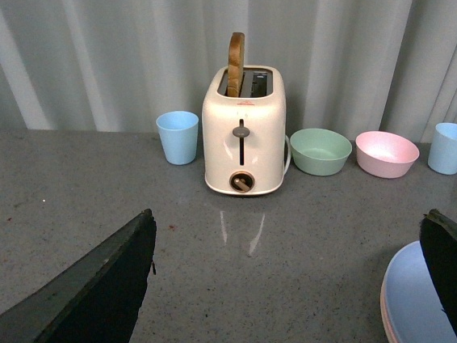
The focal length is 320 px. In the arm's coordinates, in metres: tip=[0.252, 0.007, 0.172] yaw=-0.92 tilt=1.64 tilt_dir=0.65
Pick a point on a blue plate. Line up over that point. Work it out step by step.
Blue plate: pixel (406, 316)
Spot straight below the gripper: below the picture
Error right in the picture ≈ 0.165 m
Error up in the picture ≈ 0.159 m
Picture right, in the arm's axes = (cos(yaw), sin(yaw)) = (cos(-0.92), sin(-0.92)) = (0.606, -0.796)
Picture up, in the arm's axes = (-sin(yaw), cos(yaw)) = (0.796, 0.606)
Move = error right × picture right + error up × picture up = 0.165 × (0.606, -0.796) + 0.159 × (0.796, 0.606) = (0.227, -0.035) m
Goal = tip + move = (0.252, 0.007) + (0.227, -0.035) = (0.479, -0.028) m
Distance to move = √(0.227² + (-0.035)²) = 0.230 m
Lined up already (within 0.02 m)? 0.230 ≥ 0.02, so no
